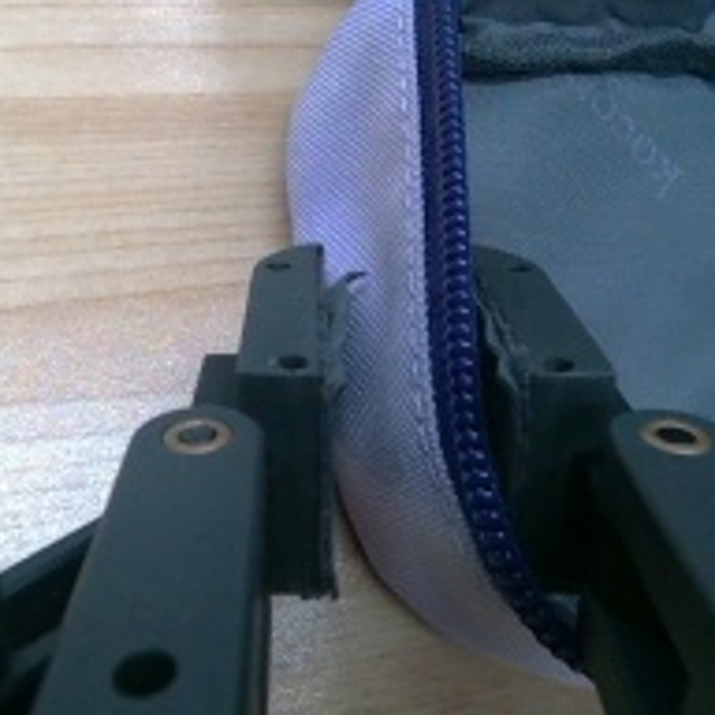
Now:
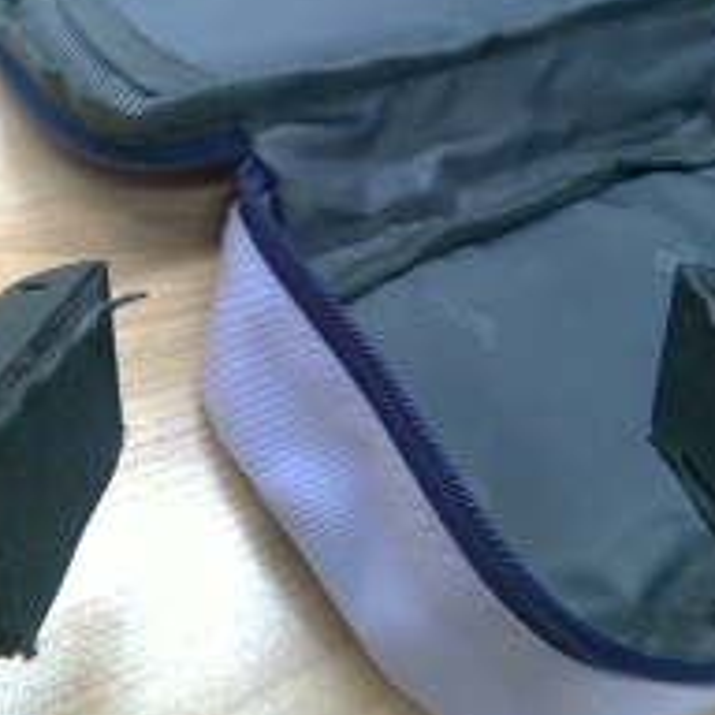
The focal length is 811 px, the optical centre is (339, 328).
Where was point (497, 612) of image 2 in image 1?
moved
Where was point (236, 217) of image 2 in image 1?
moved
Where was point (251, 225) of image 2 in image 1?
moved
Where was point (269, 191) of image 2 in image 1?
moved
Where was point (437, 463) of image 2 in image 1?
moved
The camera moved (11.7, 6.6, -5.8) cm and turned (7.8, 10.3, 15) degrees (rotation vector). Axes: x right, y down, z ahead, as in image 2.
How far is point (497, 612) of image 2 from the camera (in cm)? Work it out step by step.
Match in image 1: it moved, so can't triangulate
Estimated depth ≈ 10.7 cm
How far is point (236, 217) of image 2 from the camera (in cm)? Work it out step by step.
Match in image 1: it moved, so can't triangulate
Estimated depth ≈ 15.2 cm
